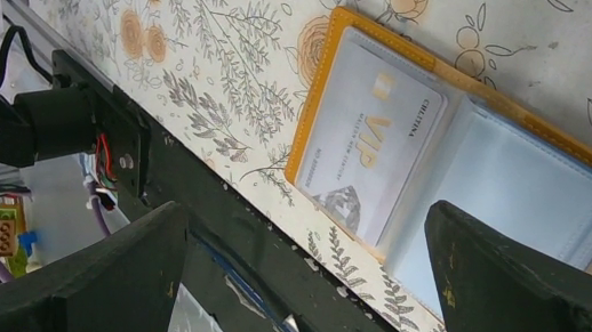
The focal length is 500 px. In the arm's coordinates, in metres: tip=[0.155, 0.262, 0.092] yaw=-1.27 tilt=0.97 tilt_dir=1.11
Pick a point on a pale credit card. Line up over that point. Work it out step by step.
Pale credit card: at (380, 110)
Going straight down, the gripper lands at: (443, 160)
Offset right in the picture ≈ -0.033 m
Offset up in the picture ≈ 0.016 m
Picture right, in the arm's axes = (cos(yaw), sin(yaw)) = (cos(-1.27), sin(-1.27)) = (0.296, -0.955)
Picture up, in the arm's axes = (-sin(yaw), cos(yaw)) = (0.955, 0.296)
Move = offset right · picture right + offset up · picture up = -0.033 · (0.296, -0.955) + 0.016 · (0.955, 0.296) = (0.006, 0.036) m
Goal = tip + move = (0.155, 0.262) + (0.006, 0.036) = (0.161, 0.298) m
Distance to move = √(0.006² + 0.036²) = 0.036 m
Lined up already (within 0.02 m)? 0.036 ≥ 0.02, so no
